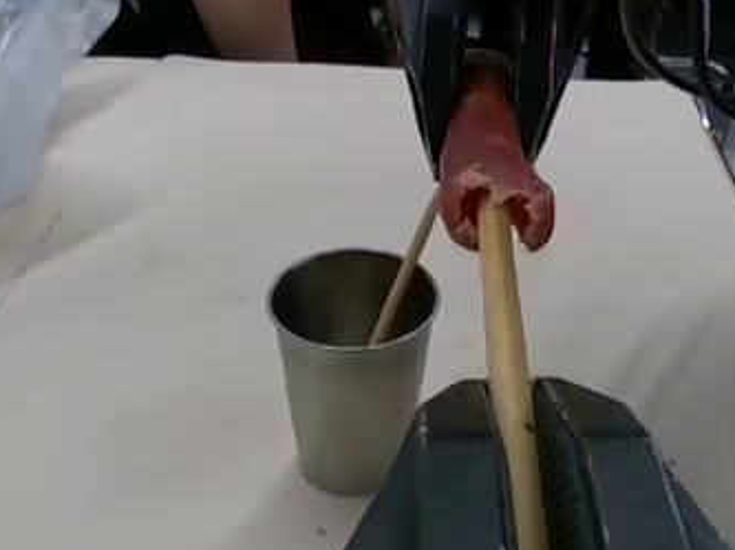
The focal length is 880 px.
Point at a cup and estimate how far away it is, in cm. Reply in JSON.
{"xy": [354, 392], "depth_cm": 30.3}
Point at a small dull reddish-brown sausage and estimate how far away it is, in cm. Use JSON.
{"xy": [482, 155], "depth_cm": 13.4}
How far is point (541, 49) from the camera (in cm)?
16.1
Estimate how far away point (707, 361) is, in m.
0.418
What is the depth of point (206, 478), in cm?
35.1
